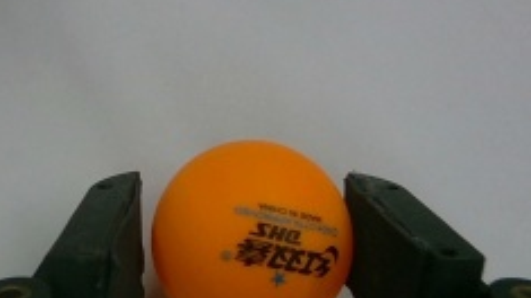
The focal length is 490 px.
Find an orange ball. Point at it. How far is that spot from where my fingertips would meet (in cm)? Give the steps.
Where the fingertips would meet: at (241, 210), depth ~ 11.2 cm
Orange ball: at (251, 238), depth ~ 6.8 cm
Forward = object depth - fingertip depth = 6.8 - 11.2 = -4.4 cm
Right of the fingertips ~ -0.2 cm
Down from the fingertips ~ 0.1 cm
Total distance = sqrt(forward**2 + right**2 + down**2) = sqrt((-4.4)**2 + (-0.2)**2 + 0.1**2) = 4.4 cm
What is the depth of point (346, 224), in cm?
8.0
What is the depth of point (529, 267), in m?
0.124
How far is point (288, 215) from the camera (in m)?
0.069
